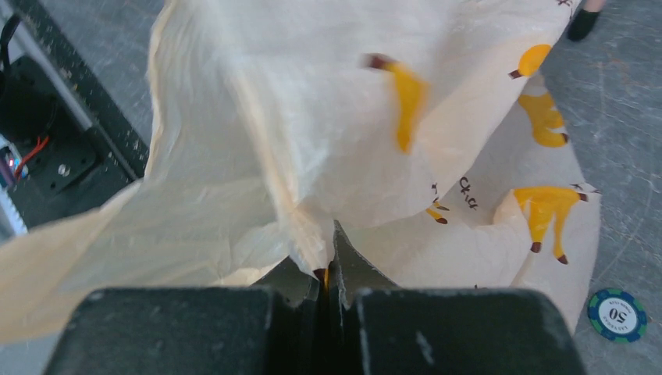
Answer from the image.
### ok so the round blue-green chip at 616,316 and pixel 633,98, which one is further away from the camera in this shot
pixel 633,98

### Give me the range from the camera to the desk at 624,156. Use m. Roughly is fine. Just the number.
0.30

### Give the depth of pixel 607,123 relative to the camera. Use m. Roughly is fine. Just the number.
0.31

